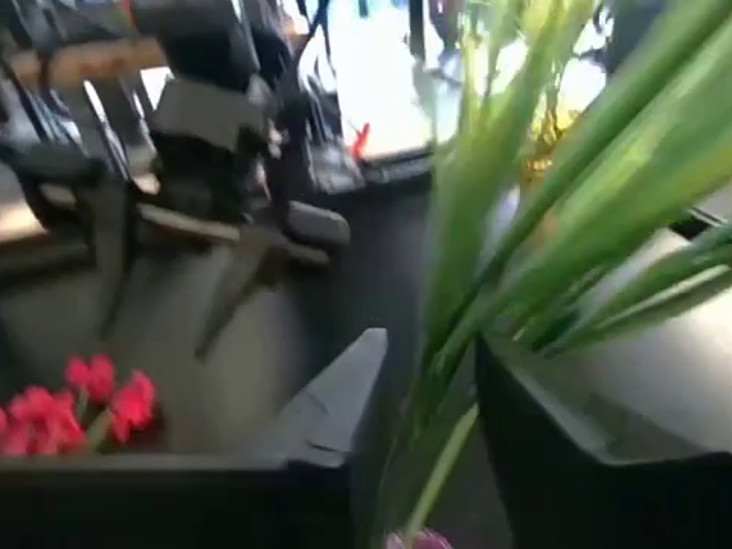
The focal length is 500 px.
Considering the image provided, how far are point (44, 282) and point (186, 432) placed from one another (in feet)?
0.928

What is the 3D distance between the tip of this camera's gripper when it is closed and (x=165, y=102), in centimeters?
21.9

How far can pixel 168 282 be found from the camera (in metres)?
0.506

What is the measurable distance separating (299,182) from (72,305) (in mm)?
259

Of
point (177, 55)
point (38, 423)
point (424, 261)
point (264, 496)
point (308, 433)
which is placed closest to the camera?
point (264, 496)

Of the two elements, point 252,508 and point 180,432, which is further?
point 180,432

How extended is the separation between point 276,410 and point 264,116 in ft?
0.684

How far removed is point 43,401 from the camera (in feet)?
1.135

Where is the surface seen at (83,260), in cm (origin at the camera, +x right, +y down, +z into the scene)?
(-30.1, -1.6, 54.3)

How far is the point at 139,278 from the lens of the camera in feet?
1.695

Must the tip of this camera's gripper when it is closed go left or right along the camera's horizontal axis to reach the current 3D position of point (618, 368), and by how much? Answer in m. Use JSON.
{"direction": "right", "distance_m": 0.175}

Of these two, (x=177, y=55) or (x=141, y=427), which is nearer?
(x=177, y=55)

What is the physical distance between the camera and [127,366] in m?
0.416

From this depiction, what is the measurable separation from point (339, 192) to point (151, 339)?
0.268 m

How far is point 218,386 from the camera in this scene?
389mm

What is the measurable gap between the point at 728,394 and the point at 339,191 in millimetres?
430

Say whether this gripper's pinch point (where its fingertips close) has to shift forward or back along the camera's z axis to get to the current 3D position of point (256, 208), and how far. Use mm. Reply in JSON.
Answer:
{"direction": "forward", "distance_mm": 209}

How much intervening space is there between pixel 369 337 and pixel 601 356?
333 millimetres

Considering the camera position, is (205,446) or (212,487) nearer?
(212,487)

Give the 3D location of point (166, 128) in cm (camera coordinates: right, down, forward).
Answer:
(-10.1, -7.4, 25.6)

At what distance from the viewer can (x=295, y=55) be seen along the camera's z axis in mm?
380

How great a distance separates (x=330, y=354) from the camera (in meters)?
0.404

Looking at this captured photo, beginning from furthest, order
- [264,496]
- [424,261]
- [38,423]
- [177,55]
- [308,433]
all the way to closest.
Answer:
[424,261] > [38,423] > [177,55] > [308,433] > [264,496]

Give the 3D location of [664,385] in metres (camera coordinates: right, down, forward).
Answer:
(0.218, 0.081, 0.347)

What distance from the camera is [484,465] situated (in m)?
0.312

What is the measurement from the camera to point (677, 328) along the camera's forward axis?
0.387 metres

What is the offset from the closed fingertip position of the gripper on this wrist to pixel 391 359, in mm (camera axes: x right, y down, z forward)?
(4, 49, 284)
